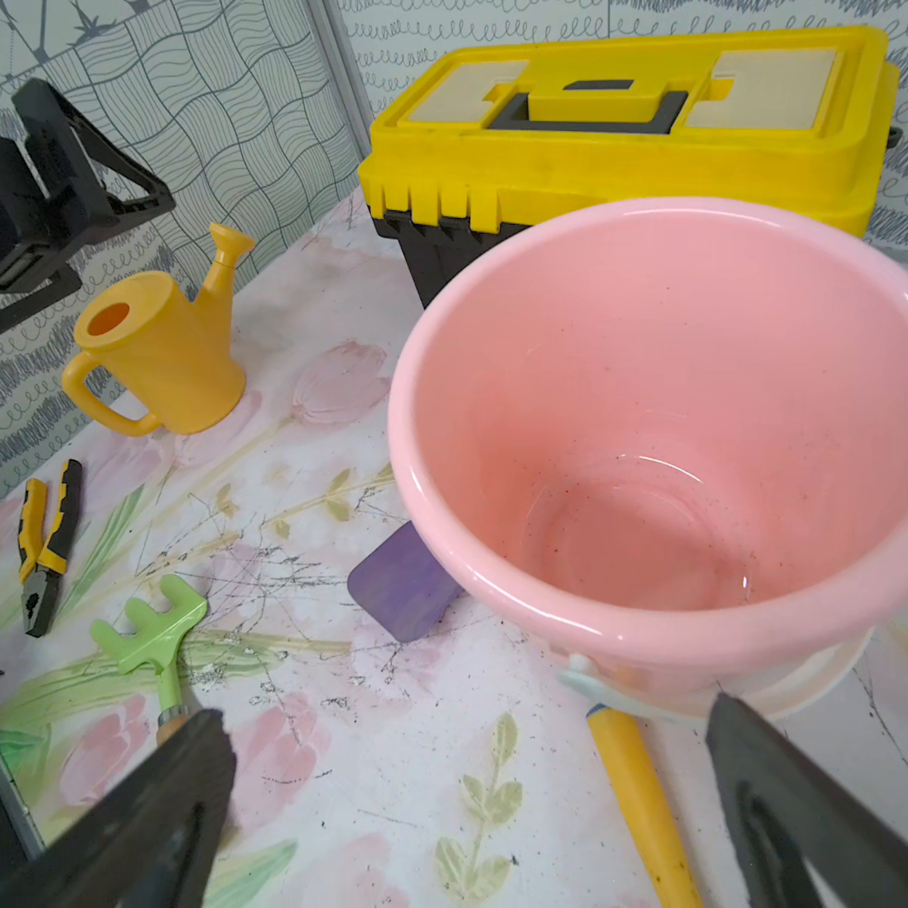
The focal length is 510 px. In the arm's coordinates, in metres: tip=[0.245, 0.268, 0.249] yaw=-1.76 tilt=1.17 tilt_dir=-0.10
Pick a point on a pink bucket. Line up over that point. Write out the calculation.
Pink bucket: at (694, 446)
Where the gripper would land: (553, 845)
Error right in the image ≈ 0.116 m
Error up in the image ≈ 0.196 m
Image right, in the arm's axes = (cos(yaw), sin(yaw)) = (cos(-1.76), sin(-1.76)) = (-0.188, -0.982)
Image up, in the arm's axes = (-sin(yaw), cos(yaw)) = (0.982, -0.188)
Move = error right × image right + error up × image up = 0.116 × (-0.188, -0.982) + 0.196 × (0.982, -0.188) = (0.171, -0.151) m
Target = tip + move = (0.245, 0.268) + (0.171, -0.151) = (0.416, 0.117) m
Distance to move = √(0.171² + (-0.151)²) = 0.228 m
Lined up already (within 0.02 m)? 0.228 ≥ 0.02, so no
